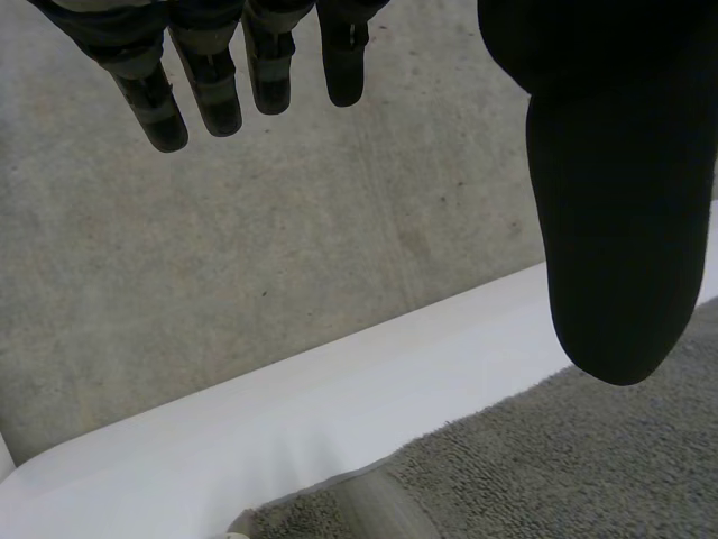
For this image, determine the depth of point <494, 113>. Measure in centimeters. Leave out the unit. 71.1
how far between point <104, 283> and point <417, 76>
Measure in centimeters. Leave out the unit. 53.4
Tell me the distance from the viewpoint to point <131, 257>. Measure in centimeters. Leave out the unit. 57.6
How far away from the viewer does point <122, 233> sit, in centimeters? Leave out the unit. 57.2
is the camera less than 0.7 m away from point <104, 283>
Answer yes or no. Yes
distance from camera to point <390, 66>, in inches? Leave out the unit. 25.9
